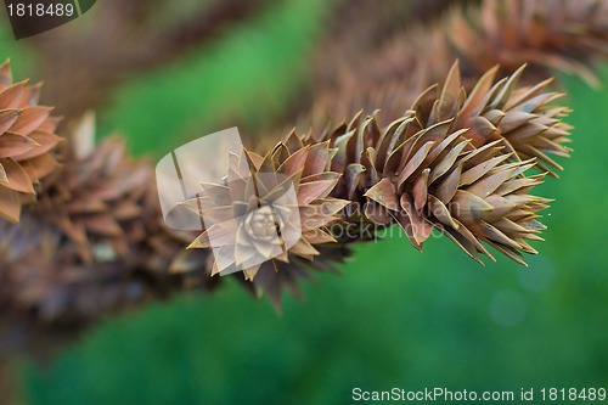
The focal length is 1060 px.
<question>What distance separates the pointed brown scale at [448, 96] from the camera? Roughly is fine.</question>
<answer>Depth: 40 centimeters.</answer>
